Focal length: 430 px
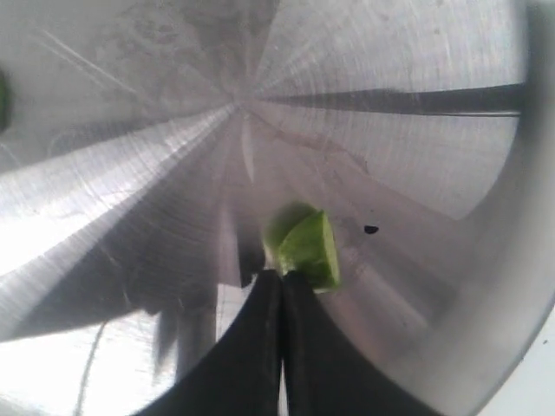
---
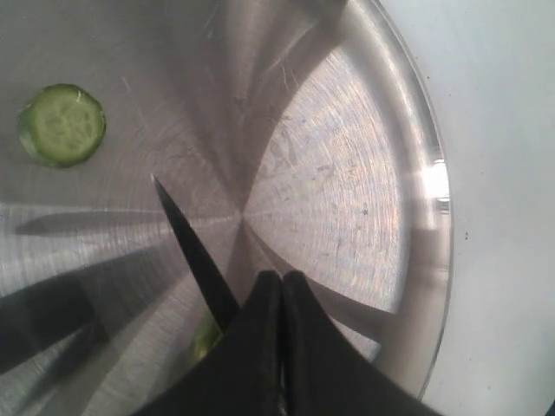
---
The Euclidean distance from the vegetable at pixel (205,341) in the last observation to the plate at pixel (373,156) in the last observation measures 12.6cm.
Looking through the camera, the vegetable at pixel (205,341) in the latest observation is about 16.4cm away.
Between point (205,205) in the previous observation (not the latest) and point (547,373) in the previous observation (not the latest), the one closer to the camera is point (205,205) in the previous observation (not the latest).
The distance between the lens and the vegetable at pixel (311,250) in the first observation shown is 12.4cm.
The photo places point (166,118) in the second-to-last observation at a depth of 12.2cm.
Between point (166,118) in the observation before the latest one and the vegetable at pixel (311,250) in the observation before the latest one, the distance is 5.6cm.
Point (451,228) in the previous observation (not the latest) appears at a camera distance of 15.7cm.
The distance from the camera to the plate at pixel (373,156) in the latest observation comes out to 22.8cm.
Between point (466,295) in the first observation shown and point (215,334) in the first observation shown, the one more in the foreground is point (215,334) in the first observation shown.
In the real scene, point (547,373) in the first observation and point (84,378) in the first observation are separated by 17.2cm, point to point.
